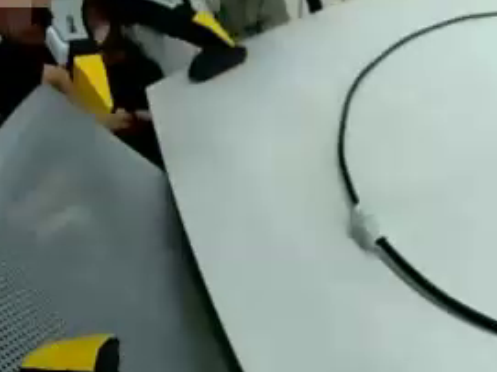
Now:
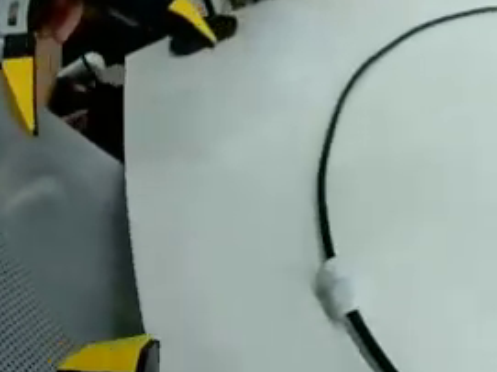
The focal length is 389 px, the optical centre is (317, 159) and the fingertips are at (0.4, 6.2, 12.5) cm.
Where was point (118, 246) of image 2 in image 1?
[171, 245]
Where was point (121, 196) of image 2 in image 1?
[168, 199]
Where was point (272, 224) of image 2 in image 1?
[305, 193]
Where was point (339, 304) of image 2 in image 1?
[369, 235]
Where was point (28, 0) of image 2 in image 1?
[80, 14]
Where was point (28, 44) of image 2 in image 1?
[91, 45]
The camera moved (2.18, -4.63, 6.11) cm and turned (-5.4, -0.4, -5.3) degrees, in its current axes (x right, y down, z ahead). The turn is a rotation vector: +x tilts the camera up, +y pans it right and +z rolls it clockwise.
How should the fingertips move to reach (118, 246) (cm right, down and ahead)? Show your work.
Same point in image 1: (171, 245)
Lens distortion: too large to triangulate
Depth: about 27.7 cm
Right of the camera: about -16.0 cm
Down from the camera: about 7.0 cm
Offset = (right, down, depth) - fingertips = (-16.0, 7.0, 27.7) - (0.4, 6.2, 12.5) = (-16.4, 0.8, 15.2) cm
Would the fingertips close on that exact spot? no
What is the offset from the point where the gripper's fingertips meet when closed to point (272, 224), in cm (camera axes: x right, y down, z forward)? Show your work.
Same point in image 1: (305, 193)
Lens distortion: small
With the camera's turn undone = (305, 193) rotated by (5.4, 0.4, 5.3) degrees = (306, 155)
Parallax in y = 155 - 224 = -69 px
Pixels from centre = 155 - 159 = -4 px
Depth = (focal length * move down - pixels from centre * move ahead) / parallax = (389 * (-4.63) - (-4) * 6.11) / (-69) = (-1801.07 - (-24.44)) / (-69) = -1776.63 / (-69) = 25.7 cm
Right of the camera = (x - centre x) * depth / focal length = (272 - 317) * 25.7 / 389 = -3.0 cm
Down from the camera = (y - centre y) * depth / focal length = (224 - 159) * 25.7 / 389 = 4.3 cm
Offset = (right, down, depth) - fingertips = (-3.0, 4.3, 25.7) - (0.4, 6.2, 12.5) = (-3.4, -1.9, 13.2) cm
Would the fingertips close on that exact spot? no
